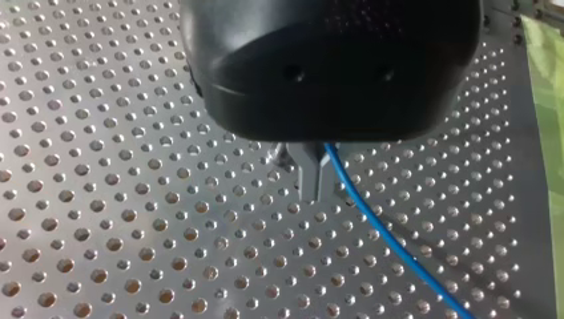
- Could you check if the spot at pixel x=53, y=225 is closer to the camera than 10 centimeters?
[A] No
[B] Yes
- A
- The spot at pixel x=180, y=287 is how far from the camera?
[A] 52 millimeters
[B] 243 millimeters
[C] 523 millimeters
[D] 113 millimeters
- B
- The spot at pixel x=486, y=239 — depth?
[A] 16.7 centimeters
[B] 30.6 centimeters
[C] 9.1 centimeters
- B
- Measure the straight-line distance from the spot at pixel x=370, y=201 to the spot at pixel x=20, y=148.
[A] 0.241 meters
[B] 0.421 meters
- A
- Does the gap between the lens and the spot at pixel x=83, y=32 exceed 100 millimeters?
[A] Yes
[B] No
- A
